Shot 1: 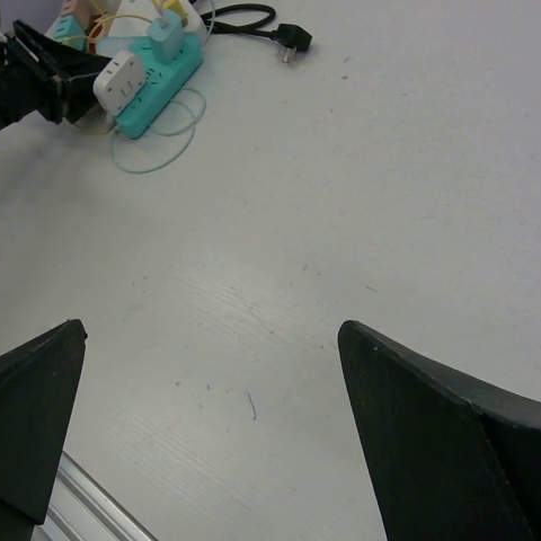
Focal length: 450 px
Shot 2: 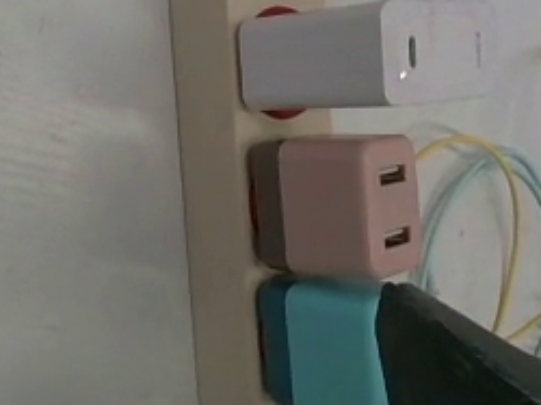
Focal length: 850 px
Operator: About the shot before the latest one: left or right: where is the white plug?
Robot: left
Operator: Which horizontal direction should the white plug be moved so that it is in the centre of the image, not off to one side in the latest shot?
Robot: left
